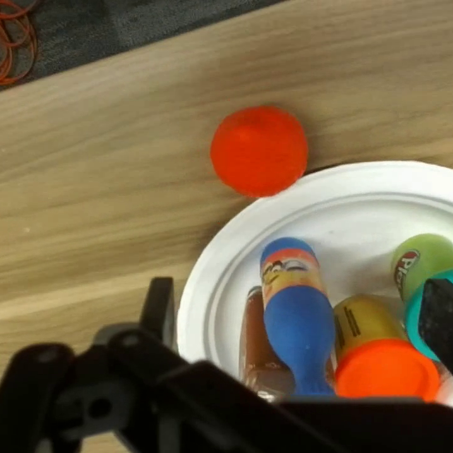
Input: What depth would a depth sensor at the camera report for the round red-orange plushie seen at (258, 149), in mm? Digits only.
Output: 201
Input: is the round red-orange plushie seen at (258, 149) thinner than 100mm across
Yes or no?
Output: Yes
